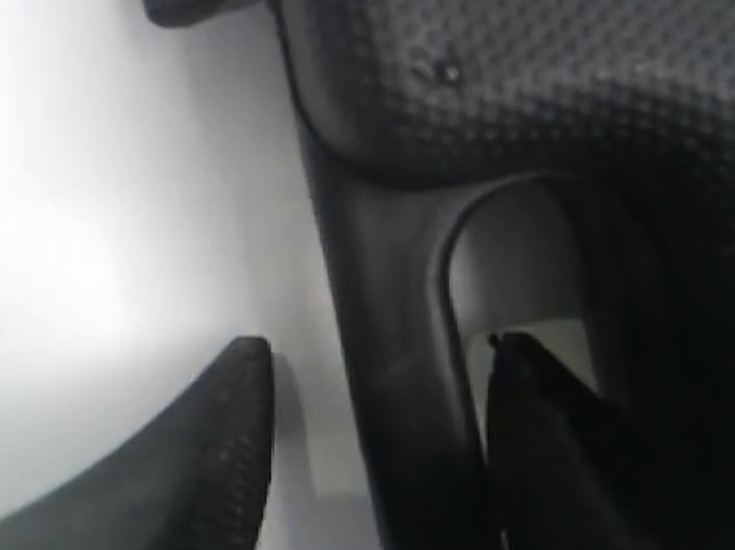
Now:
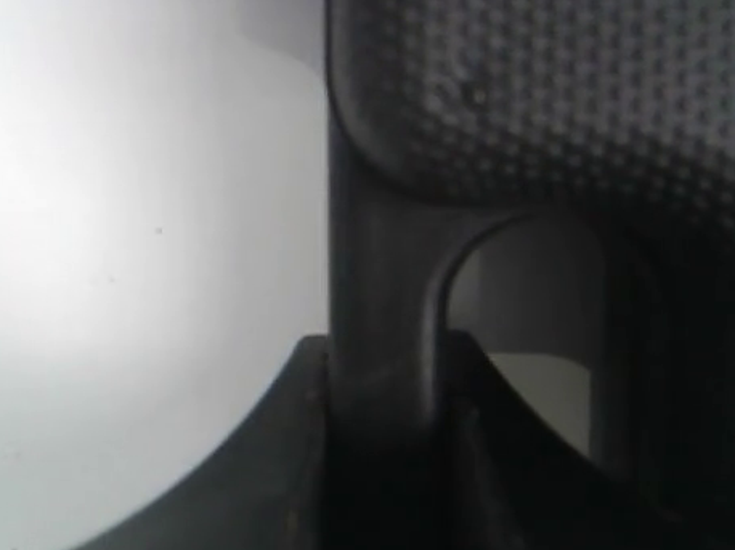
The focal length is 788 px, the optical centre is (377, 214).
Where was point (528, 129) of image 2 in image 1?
moved
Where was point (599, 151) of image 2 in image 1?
moved
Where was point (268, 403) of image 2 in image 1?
on the gripper
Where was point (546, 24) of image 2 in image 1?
moved
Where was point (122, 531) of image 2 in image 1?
on the gripper
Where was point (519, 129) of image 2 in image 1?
moved
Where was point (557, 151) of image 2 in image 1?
moved
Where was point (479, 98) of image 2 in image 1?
moved
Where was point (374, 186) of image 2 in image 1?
moved
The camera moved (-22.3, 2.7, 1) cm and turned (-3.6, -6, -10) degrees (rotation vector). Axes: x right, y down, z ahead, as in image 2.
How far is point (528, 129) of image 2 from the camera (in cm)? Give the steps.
Match in image 1: it moved, so can't triangulate
Depth by eye ~ 7.5 cm
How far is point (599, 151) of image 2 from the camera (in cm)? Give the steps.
Match in image 1: it moved, so can't triangulate
Depth by eye ~ 7.6 cm
